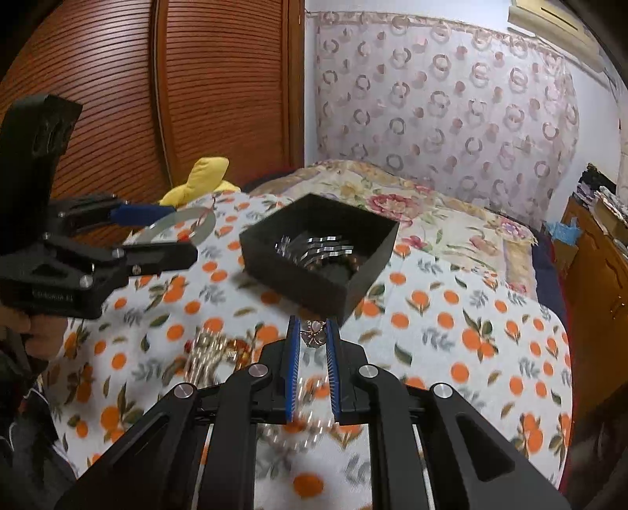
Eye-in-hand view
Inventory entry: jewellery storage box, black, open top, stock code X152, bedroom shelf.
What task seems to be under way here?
Sorting jewellery, possibly into a box
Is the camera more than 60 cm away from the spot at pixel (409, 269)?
No.
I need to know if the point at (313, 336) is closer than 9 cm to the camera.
No.
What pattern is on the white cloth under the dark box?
Orange fruits and leaves
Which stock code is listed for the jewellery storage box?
X152
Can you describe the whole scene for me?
A gripper holds a small shiny piece of jewellery over a table or bed covered with a fruit-print cloth, where a dark open box and some beaded strands lie. A second gripper, held by a hand, reaches in from the left. Behind them are a bed with a floral cover, a patterned curtain and wooden furniture.
